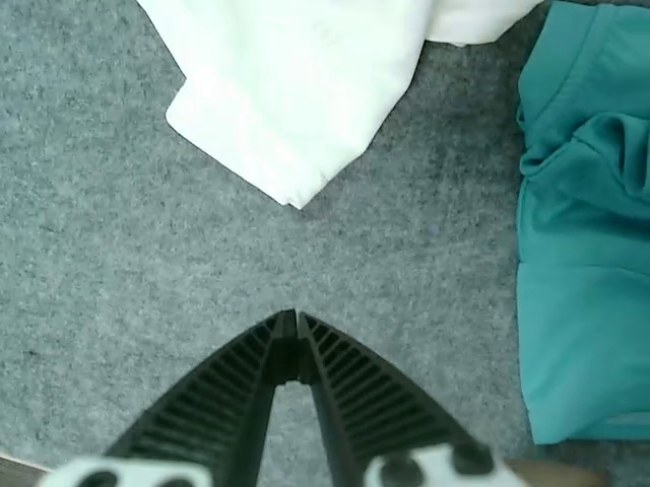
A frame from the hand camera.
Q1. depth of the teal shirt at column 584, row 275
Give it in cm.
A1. 21.7 cm.

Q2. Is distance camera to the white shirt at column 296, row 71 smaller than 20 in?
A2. Yes.

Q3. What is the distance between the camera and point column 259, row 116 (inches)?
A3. 9.0 in.

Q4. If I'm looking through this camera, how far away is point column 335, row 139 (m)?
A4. 0.229 m.

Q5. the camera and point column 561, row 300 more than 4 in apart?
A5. Yes.

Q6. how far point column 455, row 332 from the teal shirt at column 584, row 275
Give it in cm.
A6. 6.8 cm.

